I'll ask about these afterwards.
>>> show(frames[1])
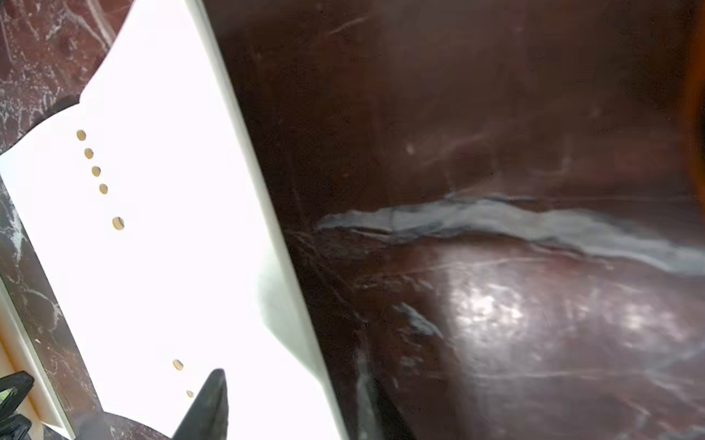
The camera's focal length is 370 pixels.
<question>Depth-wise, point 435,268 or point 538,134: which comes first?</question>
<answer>Point 538,134</answer>
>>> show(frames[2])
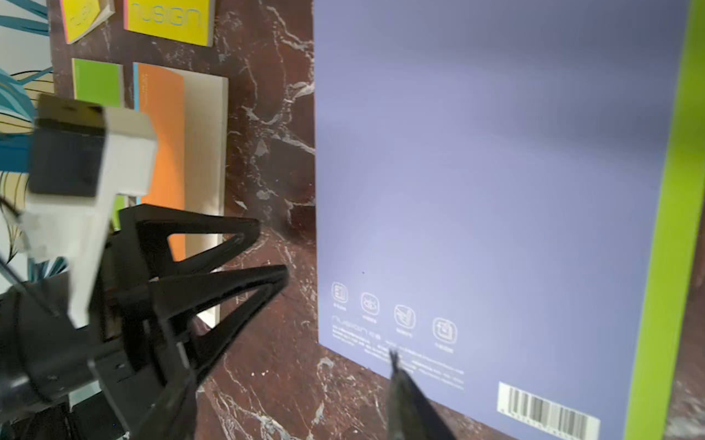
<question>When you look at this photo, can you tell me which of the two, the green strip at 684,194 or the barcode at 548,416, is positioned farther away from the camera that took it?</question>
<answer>The barcode</answer>
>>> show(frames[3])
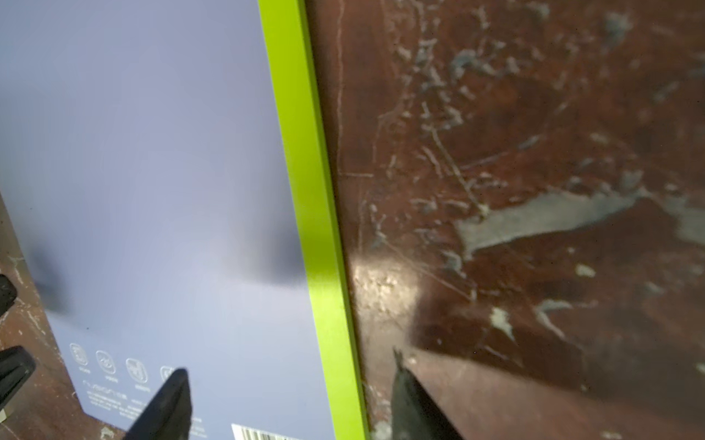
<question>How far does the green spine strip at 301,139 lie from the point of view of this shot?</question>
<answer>97mm</answer>
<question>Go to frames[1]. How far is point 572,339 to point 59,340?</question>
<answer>391mm</answer>
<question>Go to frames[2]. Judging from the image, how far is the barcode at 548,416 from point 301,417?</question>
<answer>170mm</answer>
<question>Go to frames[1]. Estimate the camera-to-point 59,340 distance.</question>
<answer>314mm</answer>
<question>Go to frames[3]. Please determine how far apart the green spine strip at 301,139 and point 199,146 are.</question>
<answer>35mm</answer>
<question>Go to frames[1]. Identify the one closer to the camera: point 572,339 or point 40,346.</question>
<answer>Point 572,339</answer>
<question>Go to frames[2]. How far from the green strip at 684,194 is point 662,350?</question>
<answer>53mm</answer>
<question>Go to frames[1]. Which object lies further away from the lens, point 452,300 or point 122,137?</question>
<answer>Point 122,137</answer>
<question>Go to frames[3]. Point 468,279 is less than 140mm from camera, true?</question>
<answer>Yes</answer>
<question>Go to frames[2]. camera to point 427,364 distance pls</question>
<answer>217mm</answer>
